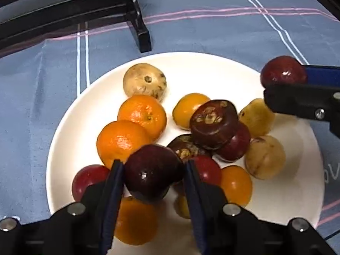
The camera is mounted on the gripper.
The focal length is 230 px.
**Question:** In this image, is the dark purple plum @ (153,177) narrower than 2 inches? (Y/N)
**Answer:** Y

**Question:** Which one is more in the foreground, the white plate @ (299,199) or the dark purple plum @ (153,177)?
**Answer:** dark purple plum

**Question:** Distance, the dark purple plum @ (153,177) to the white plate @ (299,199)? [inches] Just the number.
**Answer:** 6.2

